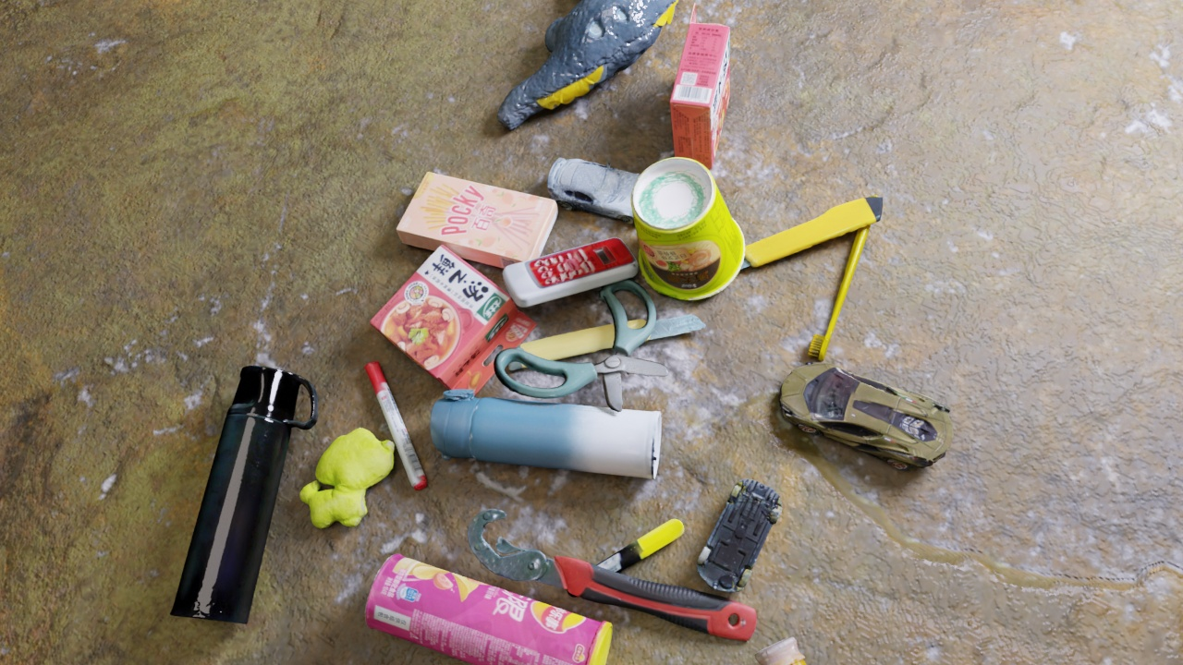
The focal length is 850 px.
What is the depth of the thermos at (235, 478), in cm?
82.5
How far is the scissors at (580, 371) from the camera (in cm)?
83.8
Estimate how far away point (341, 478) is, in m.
0.824
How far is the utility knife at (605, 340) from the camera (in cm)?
86.1
